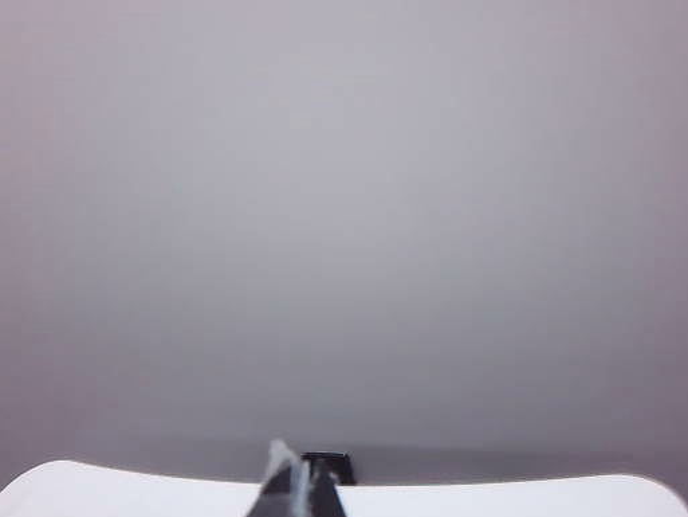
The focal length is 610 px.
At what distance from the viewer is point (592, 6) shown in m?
0.67

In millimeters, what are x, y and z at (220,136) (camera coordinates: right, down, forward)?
(-176, -174, 870)

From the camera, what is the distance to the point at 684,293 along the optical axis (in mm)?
774

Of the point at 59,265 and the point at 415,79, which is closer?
the point at 415,79

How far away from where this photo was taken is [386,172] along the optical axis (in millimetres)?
823

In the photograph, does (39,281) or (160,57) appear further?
(39,281)

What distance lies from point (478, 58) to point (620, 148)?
0.665 feet

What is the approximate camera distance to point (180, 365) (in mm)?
1106

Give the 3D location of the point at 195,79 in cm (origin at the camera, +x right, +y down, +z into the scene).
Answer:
(-20.5, -24.6, 84.0)

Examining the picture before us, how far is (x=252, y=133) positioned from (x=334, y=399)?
45.9 centimetres

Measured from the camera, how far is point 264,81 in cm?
81.4

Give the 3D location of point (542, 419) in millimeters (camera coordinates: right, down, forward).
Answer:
(297, 241, 918)

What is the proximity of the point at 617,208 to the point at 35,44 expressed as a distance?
833 mm

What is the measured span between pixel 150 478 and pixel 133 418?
552mm

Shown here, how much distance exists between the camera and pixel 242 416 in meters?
1.12

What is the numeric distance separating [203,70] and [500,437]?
699mm

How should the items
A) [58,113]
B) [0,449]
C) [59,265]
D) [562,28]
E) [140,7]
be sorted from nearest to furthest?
[562,28] → [140,7] → [58,113] → [59,265] → [0,449]

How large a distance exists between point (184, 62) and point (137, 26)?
0.254ft

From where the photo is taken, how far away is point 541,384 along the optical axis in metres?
0.89

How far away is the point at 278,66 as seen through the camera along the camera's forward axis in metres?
0.80

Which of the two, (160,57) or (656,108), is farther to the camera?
(160,57)

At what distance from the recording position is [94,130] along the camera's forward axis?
0.93 meters

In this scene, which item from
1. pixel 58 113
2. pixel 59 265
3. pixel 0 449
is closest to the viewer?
pixel 58 113
